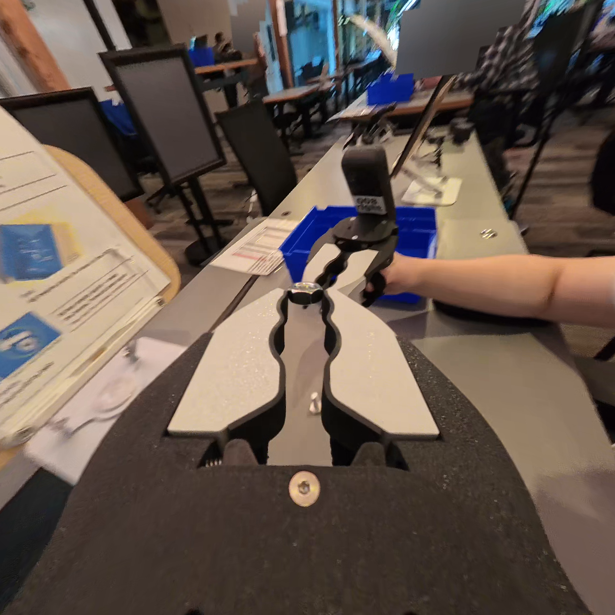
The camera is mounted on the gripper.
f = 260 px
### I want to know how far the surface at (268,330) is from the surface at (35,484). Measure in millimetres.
490 millimetres

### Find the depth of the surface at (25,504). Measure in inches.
13.1 inches

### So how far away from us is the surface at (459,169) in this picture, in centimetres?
103.9 centimetres

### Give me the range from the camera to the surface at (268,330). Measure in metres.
0.097 metres

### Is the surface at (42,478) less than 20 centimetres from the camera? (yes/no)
No

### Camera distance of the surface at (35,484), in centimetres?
34.8 centimetres

